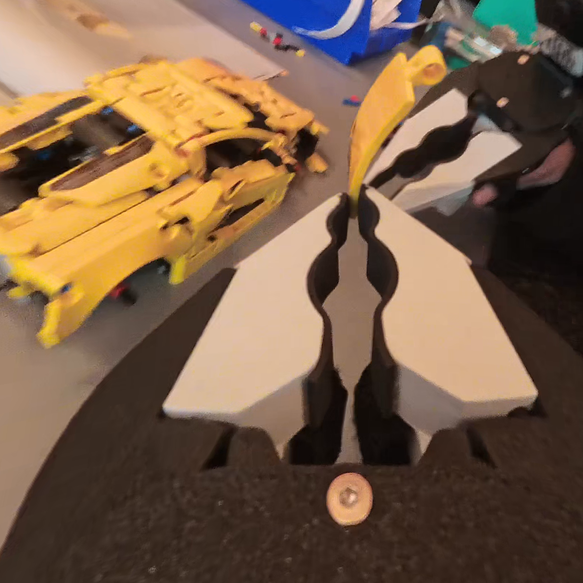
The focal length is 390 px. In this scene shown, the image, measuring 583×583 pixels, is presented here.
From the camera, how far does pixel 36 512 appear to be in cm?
6.4

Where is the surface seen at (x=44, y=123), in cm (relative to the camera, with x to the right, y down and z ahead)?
(-11.0, -7.9, 19.0)

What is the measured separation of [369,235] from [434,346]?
5.9cm

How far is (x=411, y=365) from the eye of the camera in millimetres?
71

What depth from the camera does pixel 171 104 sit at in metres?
0.214

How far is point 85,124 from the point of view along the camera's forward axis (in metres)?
0.193

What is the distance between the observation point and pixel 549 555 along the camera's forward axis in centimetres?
4.6

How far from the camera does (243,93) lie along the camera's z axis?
28.8cm

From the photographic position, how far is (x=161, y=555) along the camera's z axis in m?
0.054

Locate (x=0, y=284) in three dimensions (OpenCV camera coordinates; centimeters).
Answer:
(-11.1, -0.6, 17.7)

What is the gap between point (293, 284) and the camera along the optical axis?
3.62 inches

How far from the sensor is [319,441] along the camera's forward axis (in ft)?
0.661

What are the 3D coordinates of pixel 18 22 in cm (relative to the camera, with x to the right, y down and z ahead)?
(-18.0, -18.4, 27.2)
